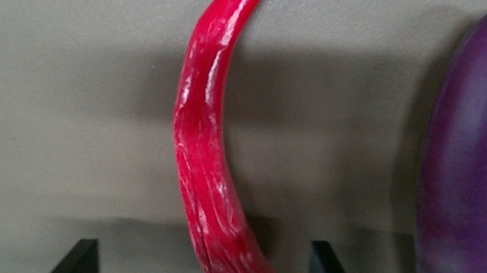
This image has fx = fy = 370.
Rotate this picture by 180°. Which side is the purple eggplant located at [478, 181] on relative to the chili located at [217, 163], right or left?
Answer:
left
If you ran np.flipud on the photo, which side would the purple eggplant located at [478, 181] appear on, right or left?
Answer:
right
